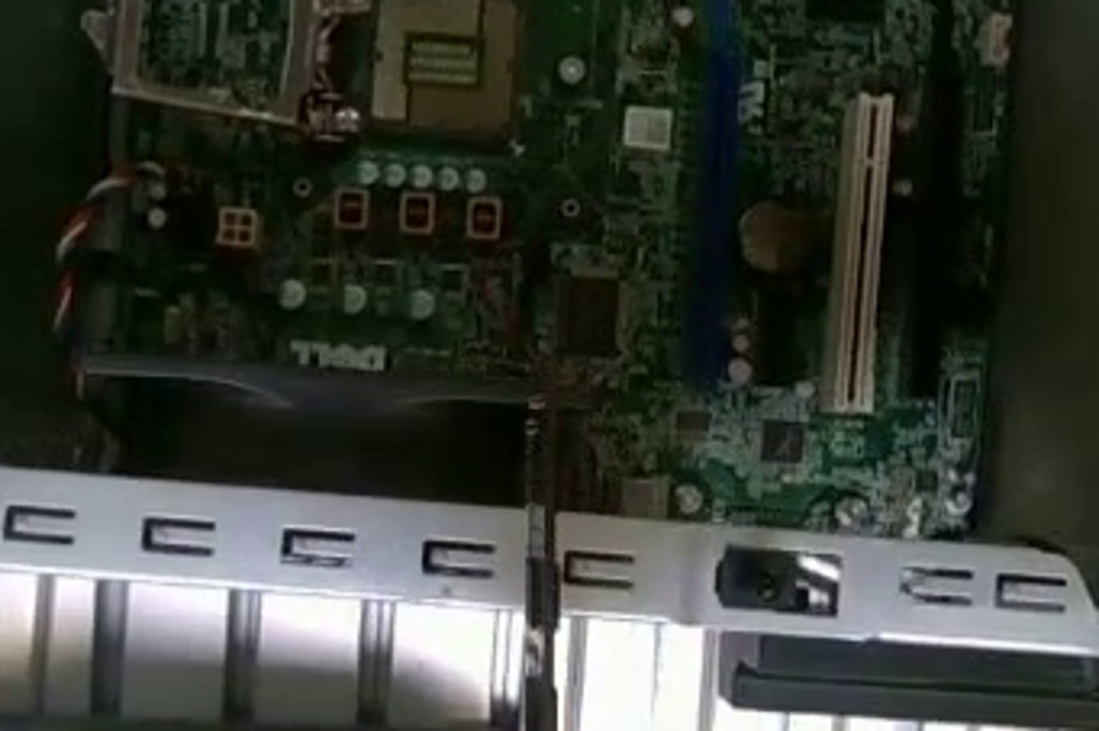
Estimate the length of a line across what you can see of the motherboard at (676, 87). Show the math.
Actual size ≈ 24.8 cm
Edges: (90, 34), (1005, 117)
Size in pixels = sqrt((1005 - 90)^2 + (117 - 34)^2) = 919 px
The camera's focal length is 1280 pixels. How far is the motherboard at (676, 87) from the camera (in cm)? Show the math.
Depth = focal length * actual size / size in pixels = 1280 * 24.8 / 919 = 34.5 cm
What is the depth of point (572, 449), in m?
0.357
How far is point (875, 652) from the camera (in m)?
0.217
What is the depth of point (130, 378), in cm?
22.0
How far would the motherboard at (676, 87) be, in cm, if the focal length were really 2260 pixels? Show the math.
Depth = focal length * actual size / size in pixels = 2260 * 24.8 / 919 = 61.0 cm
